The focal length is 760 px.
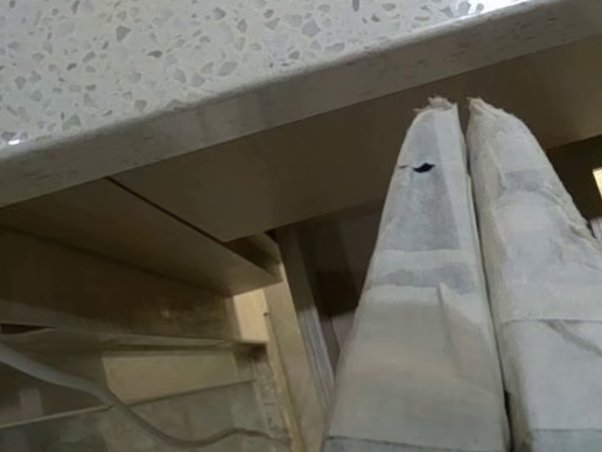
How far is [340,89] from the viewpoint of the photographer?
211 millimetres

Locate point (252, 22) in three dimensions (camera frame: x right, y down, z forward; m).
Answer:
(-0.012, -0.054, 0.201)

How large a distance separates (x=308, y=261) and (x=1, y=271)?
329 mm

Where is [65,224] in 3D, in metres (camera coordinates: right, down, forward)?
(-0.112, -0.001, 0.382)

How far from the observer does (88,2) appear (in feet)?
0.686

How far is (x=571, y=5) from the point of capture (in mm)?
194

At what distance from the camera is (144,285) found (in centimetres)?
54.4

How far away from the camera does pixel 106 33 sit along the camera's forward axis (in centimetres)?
20.7

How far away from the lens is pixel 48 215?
36.0 centimetres

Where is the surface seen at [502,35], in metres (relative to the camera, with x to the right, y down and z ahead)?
(0.056, -0.053, 0.200)

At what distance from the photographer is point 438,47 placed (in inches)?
7.87

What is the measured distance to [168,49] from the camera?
8.00 inches

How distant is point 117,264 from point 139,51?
31.0 cm

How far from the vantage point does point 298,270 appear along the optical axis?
2.103 feet
